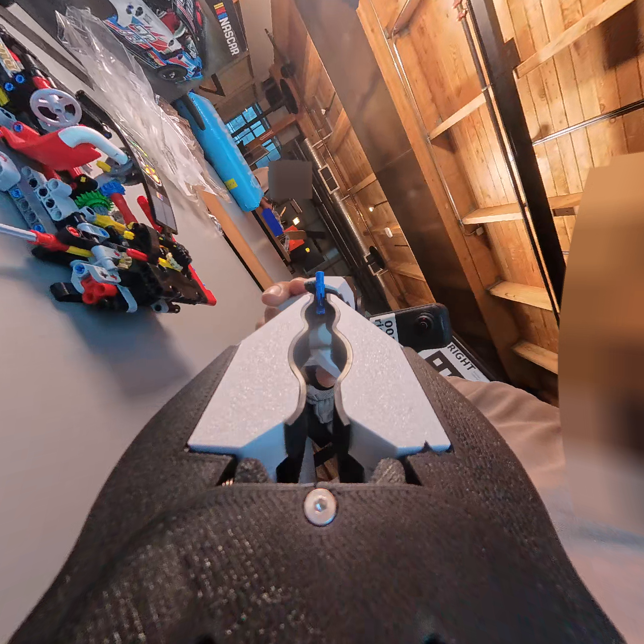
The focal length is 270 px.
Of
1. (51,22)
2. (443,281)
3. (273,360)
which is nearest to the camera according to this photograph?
(273,360)

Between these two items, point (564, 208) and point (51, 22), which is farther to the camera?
point (564, 208)

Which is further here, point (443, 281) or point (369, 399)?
point (443, 281)

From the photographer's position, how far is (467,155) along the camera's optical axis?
3.591 meters

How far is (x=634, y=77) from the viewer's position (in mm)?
1863

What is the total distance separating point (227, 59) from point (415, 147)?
3911 mm

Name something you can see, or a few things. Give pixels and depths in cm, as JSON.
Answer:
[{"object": "grey table", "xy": [87, 366], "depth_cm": 14.1}, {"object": "small blue pin", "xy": [320, 292], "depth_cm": 13.5}, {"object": "part-built car", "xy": [104, 244], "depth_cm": 17.7}]

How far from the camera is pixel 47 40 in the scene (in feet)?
1.136

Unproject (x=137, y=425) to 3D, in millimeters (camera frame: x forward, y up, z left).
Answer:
(149, -57, 102)

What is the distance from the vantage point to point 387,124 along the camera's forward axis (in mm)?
3788

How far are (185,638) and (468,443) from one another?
0.205 feet

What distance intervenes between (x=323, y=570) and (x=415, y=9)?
471.4 centimetres

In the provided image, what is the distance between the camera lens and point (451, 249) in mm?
4160

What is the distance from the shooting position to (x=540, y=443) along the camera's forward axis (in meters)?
0.307

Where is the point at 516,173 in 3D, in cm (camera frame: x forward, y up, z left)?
(262.7, 144.6, -188.7)

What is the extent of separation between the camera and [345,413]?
0.072 m

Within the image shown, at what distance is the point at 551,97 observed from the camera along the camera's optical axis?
2369 millimetres

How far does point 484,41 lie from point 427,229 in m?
2.292
